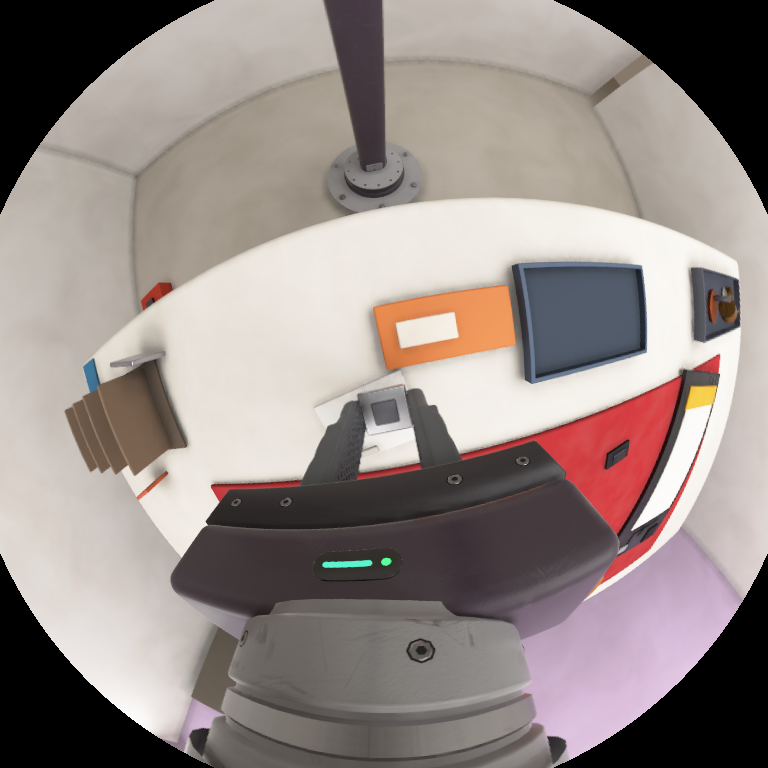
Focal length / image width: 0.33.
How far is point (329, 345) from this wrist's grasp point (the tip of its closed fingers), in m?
0.08

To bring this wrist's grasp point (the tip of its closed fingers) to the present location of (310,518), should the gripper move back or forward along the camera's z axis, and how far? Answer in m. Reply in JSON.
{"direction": "back", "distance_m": 0.125}

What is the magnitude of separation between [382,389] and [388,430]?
0.105 feet

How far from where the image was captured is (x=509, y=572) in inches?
1.29

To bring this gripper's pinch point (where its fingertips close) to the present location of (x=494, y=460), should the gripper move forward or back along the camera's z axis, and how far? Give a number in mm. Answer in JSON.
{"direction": "back", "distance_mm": 118}

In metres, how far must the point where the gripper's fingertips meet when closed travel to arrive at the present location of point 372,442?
0.07

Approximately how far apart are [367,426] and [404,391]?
38mm

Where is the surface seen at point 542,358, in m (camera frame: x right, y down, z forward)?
(0.153, -0.025, 0.210)

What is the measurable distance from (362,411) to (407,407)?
0.107ft

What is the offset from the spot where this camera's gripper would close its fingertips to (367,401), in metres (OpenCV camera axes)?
(-0.013, -0.007, -0.006)

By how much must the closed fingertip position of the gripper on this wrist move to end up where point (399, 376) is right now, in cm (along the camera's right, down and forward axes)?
(1.2, -2.6, 3.8)

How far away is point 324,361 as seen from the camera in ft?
0.73

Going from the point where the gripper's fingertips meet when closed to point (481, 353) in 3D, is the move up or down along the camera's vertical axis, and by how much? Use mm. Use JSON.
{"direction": "up", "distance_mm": 47}

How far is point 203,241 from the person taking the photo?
2.685 feet

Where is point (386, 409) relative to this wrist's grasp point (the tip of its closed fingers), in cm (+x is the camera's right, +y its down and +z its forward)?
(0.1, -0.1, -0.8)

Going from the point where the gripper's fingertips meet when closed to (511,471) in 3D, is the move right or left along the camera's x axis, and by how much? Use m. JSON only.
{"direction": "right", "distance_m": 0.033}

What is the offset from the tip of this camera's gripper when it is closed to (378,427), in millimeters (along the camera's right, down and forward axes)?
(-5, 13, 0)

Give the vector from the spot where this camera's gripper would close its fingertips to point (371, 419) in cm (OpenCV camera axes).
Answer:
(-1.0, 0.7, -0.2)

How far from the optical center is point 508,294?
192 millimetres

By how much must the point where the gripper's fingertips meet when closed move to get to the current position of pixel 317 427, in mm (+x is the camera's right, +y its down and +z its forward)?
(-67, 24, 57)
